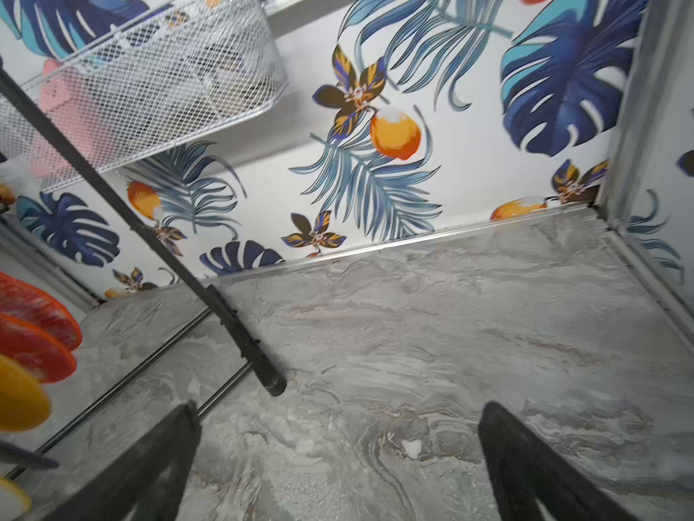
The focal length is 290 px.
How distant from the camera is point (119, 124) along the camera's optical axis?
1.227 ft

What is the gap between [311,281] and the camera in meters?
0.571

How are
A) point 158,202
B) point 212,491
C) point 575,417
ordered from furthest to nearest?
point 158,202, point 212,491, point 575,417

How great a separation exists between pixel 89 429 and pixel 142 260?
13.63 inches

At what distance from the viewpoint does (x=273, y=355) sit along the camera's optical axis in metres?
0.474

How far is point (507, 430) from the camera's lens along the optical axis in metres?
0.083

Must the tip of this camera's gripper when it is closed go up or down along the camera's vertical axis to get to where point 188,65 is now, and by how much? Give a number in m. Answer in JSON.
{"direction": "up", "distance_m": 0.254}

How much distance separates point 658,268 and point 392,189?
39.5cm

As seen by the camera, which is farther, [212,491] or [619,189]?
[619,189]

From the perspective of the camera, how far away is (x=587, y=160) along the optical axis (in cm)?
46.7

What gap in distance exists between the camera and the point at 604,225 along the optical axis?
45.6 centimetres

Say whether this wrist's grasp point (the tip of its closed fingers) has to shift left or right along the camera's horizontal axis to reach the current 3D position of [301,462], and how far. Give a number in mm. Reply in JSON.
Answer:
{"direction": "left", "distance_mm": 54}

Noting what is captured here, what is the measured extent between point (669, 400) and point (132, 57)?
0.665m

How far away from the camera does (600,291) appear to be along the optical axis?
382mm

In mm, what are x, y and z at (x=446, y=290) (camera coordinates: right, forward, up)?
(154, 457, -42)

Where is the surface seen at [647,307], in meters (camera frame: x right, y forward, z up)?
(0.355, 0.352, -0.051)

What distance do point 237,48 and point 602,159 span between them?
550 mm

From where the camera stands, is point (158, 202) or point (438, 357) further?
point (158, 202)

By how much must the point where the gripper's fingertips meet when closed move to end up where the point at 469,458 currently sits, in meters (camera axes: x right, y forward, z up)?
(0.128, 0.209, -0.141)

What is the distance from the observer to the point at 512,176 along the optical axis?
19.50 inches

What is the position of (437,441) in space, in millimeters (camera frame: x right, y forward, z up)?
(99, 324, -184)

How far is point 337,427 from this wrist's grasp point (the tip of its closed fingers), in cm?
30.7

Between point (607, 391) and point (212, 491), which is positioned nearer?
point (607, 391)

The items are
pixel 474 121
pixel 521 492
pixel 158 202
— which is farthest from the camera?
pixel 158 202

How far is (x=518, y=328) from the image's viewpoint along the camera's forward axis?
0.383m

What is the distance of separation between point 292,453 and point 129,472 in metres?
0.345

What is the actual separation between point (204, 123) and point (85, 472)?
50.5cm
